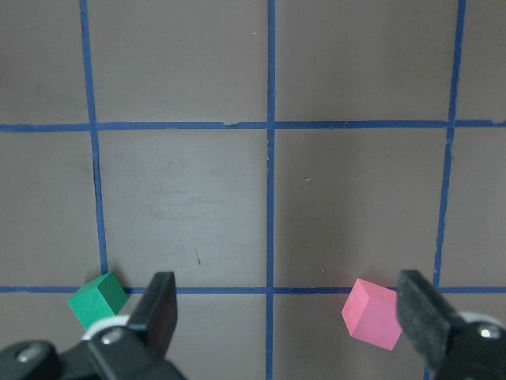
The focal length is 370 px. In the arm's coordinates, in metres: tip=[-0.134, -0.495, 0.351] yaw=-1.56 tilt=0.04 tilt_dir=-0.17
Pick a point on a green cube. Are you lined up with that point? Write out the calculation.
Green cube: pixel (100, 298)
Going straight down, the gripper lands at: (271, 175)
Gap right in the image ≈ -0.226 m
Gap up in the image ≈ -0.151 m
Image right, in the arm's axes = (cos(yaw), sin(yaw)) = (cos(-1.56), sin(-1.56)) = (0.011, -1.000)
Image up, in the arm's axes = (-sin(yaw), cos(yaw)) = (1.000, 0.011)
Move = gap right · image right + gap up · image up = -0.226 · (0.011, -1.000) + (-0.151) · (1.000, 0.011) = (-0.153, 0.224) m
New position = tip + move = (-0.134, -0.495) + (-0.153, 0.224) = (-0.287, -0.271) m
Length of the move = √((-0.153)² + 0.224²) = 0.271 m
Lined up (within 0.02 m)? 0.271 ≥ 0.02, so no
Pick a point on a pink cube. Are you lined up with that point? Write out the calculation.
Pink cube: pixel (368, 313)
Going straight down, the gripper lands at: (271, 175)
Gap right in the image ≈ 0.118 m
Gap up in the image ≈ -0.170 m
Image right, in the arm's axes = (cos(yaw), sin(yaw)) = (cos(-1.56), sin(-1.56)) = (0.011, -1.000)
Image up, in the arm's axes = (-sin(yaw), cos(yaw)) = (1.000, 0.011)
Move = gap right · image right + gap up · image up = 0.118 · (0.011, -1.000) + (-0.170) · (1.000, 0.011) = (-0.169, -0.120) m
New position = tip + move = (-0.134, -0.495) + (-0.169, -0.120) = (-0.303, -0.615) m
Length of the move = √((-0.169)² + (-0.120)²) = 0.207 m
Lined up (within 0.02 m)? 0.207 ≥ 0.02, so no
